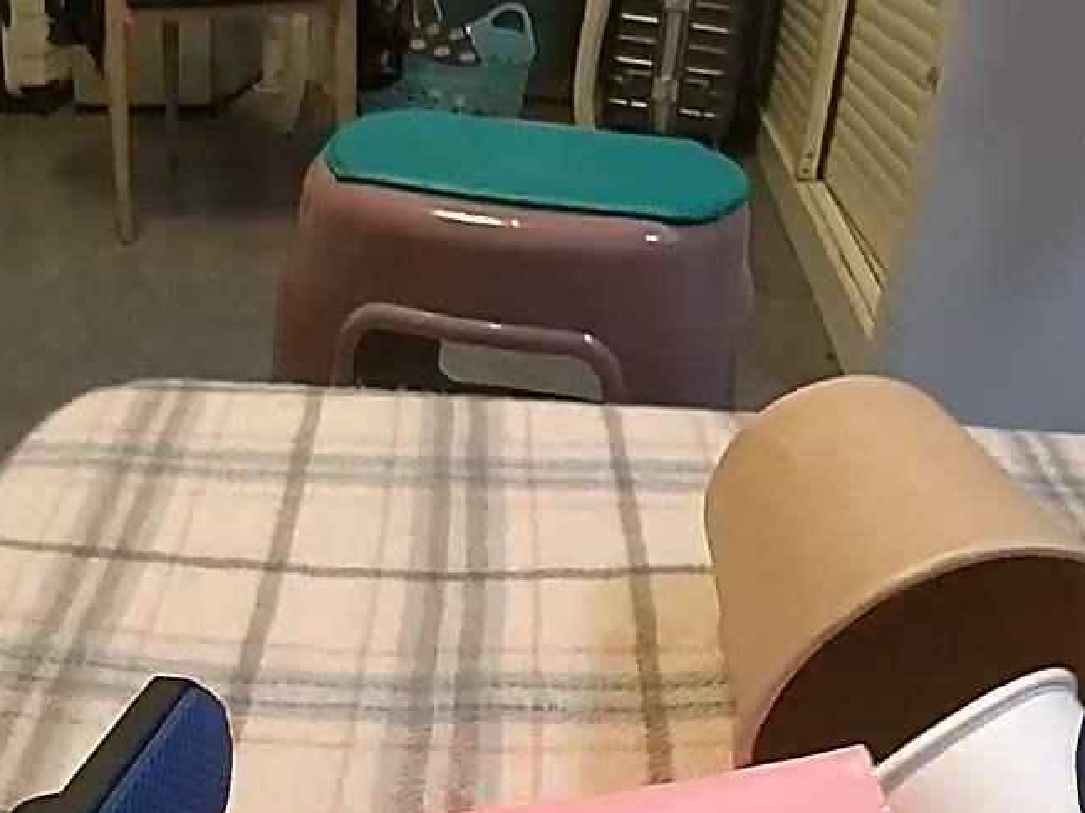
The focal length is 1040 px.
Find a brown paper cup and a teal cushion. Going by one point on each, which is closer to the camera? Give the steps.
Brown paper cup: at (889, 577), depth ~ 17.5 cm
Teal cushion: at (433, 153), depth ~ 73.7 cm
Compare the depths: 17.5 < 73.7
Closer to the camera: brown paper cup
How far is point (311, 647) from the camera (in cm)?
24.7
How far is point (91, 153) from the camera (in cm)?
203.6
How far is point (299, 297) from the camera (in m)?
0.70
